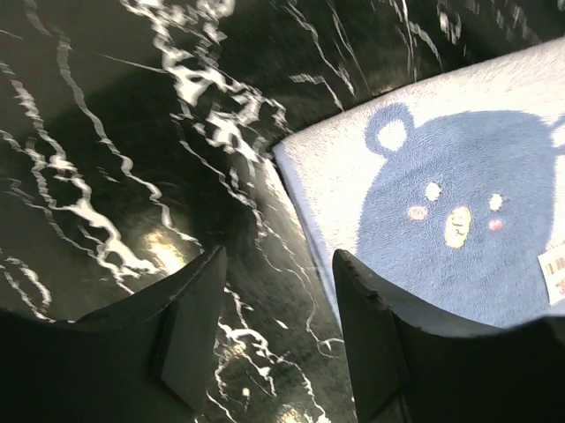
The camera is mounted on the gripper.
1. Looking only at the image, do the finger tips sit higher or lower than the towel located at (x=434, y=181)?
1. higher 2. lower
2
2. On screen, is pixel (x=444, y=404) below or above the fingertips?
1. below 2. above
1
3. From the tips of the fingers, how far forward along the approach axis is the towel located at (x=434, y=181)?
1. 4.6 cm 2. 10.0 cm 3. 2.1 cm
2
